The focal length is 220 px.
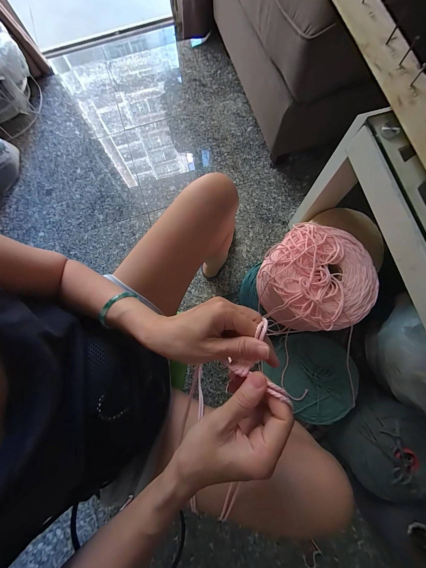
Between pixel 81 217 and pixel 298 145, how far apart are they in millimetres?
820

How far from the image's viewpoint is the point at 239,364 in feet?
0.713

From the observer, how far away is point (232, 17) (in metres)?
0.766

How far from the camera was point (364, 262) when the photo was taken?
46.3cm

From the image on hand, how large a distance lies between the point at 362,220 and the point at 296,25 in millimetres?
491

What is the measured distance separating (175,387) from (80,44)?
145.2 centimetres

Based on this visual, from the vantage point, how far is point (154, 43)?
1006 millimetres

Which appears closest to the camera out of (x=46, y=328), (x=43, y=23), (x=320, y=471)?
(x=46, y=328)

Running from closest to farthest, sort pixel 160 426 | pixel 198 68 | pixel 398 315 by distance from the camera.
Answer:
1. pixel 160 426
2. pixel 398 315
3. pixel 198 68

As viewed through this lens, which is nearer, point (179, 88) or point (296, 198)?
point (296, 198)

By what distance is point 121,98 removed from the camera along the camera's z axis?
0.923 m

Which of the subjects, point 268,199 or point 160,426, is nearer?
point 160,426

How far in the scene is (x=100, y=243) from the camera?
820 millimetres

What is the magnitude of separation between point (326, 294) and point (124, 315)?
14.96 inches

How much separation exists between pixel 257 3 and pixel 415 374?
3.351 ft

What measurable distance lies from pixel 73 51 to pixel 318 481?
163.1cm

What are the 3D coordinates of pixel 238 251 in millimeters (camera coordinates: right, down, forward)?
(93, -119, 806)

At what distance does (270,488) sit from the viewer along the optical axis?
0.290 m

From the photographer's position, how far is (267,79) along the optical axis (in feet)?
2.254

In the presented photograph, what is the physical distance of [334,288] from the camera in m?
0.444

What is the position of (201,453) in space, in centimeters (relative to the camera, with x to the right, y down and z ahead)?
(-0.9, 14.1, 18.2)

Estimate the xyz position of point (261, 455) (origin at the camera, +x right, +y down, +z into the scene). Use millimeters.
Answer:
(39, 137, 174)
